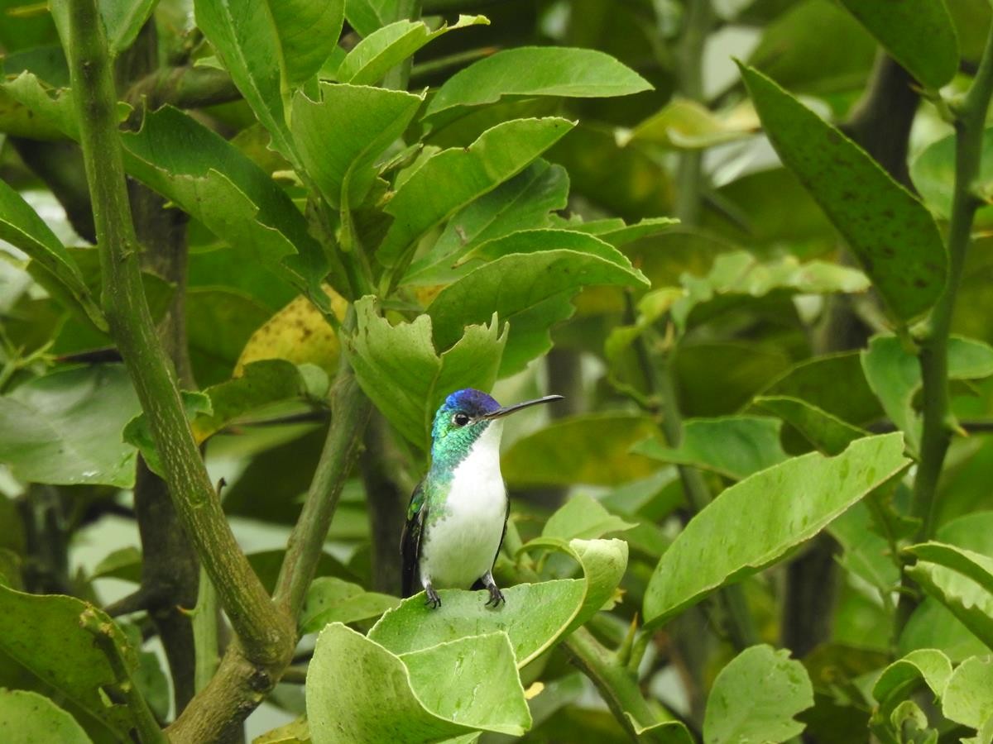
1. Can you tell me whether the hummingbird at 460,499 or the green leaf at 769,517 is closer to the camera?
The green leaf
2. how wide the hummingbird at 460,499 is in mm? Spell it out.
Twenty-six millimetres
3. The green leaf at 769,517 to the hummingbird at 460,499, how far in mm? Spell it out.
One hundred thirteen millimetres
